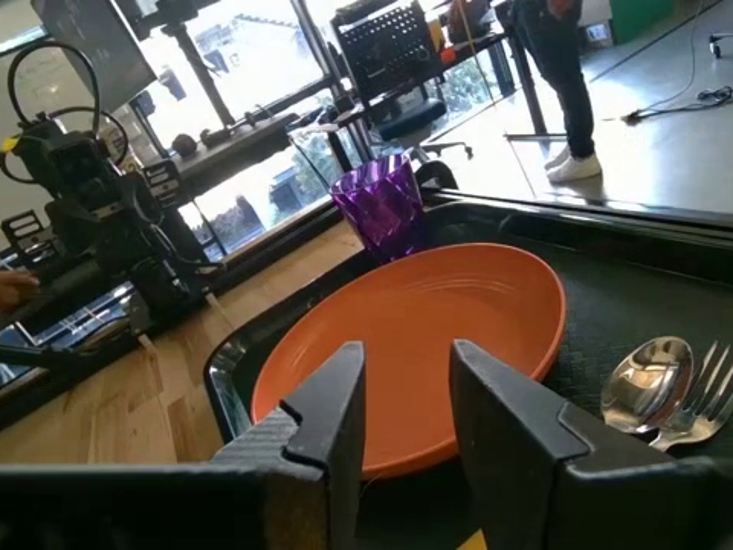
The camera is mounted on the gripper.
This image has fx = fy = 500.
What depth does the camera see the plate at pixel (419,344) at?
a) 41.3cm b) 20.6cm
a)
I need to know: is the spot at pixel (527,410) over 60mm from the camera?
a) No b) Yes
b)
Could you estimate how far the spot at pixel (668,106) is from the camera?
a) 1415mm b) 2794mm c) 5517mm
b)
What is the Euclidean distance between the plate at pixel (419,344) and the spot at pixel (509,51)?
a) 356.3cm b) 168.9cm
a)
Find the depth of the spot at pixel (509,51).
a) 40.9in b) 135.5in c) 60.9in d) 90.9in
b)
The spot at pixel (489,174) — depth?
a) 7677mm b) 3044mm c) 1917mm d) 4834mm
b)
